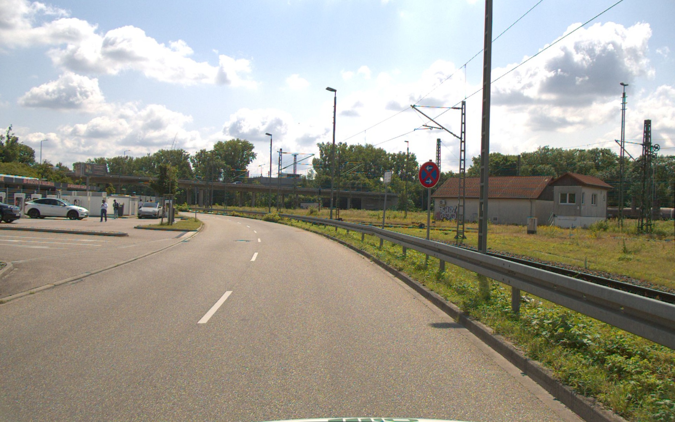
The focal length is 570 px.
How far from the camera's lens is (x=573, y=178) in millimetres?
64701

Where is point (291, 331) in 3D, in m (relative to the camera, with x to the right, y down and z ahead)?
(-0.66, 1.49, 7.21)

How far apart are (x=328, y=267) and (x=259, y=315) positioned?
22.9 feet

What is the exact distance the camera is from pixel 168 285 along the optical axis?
460 inches

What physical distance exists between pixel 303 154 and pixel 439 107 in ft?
106

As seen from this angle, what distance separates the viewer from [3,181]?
6689cm

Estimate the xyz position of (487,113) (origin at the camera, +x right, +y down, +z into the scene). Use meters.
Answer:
(3.58, -2.25, 14.12)

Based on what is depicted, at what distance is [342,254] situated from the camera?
19.4m

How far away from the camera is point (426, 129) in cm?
3233

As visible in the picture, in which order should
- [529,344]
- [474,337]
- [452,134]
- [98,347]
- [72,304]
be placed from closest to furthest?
[529,344] < [98,347] < [474,337] < [72,304] < [452,134]

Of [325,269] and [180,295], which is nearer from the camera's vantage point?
[180,295]

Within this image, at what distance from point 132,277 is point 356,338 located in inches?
308

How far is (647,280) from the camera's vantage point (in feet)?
48.4

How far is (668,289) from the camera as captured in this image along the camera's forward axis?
12891mm

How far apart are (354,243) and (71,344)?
54.1 ft

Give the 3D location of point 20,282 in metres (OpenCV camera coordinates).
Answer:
(-6.68, 1.48, 11.75)

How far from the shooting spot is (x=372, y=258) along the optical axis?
1700 centimetres

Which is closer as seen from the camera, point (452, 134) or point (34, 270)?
point (34, 270)

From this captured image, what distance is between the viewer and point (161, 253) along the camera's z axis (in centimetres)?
1955

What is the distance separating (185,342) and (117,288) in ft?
17.3

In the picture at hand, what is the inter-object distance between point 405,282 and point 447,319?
3.99m

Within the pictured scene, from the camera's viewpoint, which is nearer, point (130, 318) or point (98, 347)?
point (98, 347)

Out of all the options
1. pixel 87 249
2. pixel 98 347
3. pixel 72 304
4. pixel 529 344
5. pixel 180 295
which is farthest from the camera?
pixel 87 249
